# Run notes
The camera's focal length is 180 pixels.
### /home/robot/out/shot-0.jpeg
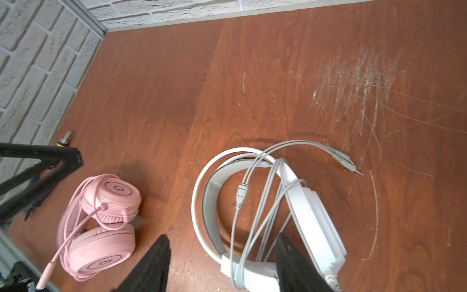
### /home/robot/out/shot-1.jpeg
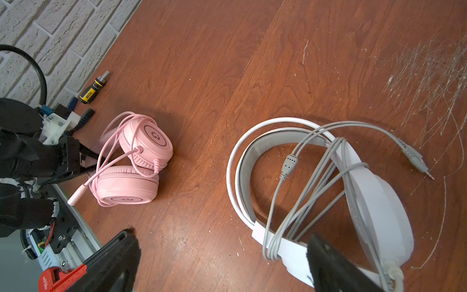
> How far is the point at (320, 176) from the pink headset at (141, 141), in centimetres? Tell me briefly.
Estimated: 29.3 cm.
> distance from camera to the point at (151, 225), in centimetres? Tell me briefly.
Approximately 33.7 cm.
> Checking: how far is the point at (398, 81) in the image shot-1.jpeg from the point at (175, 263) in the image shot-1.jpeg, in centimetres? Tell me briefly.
Around 46.0 cm, point to point.
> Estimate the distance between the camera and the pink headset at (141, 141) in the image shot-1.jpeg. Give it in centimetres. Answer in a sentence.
It's about 29.0 cm away.
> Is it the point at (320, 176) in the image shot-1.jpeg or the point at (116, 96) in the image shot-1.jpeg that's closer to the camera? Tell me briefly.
The point at (320, 176) in the image shot-1.jpeg.
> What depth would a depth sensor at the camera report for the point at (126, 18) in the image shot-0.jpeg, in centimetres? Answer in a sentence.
I'd estimate 61.2 cm.
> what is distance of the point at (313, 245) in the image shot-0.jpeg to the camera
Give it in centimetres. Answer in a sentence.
It's about 18.7 cm away.
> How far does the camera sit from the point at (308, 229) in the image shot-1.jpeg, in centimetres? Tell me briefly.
26.6 cm or so.
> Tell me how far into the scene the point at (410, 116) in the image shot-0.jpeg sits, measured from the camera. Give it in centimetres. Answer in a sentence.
Its depth is about 28.3 cm.
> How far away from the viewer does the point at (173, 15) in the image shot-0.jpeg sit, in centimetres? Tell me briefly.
55.0 cm from the camera.
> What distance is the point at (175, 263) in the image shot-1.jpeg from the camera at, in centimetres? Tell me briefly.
Looks like 30.4 cm.
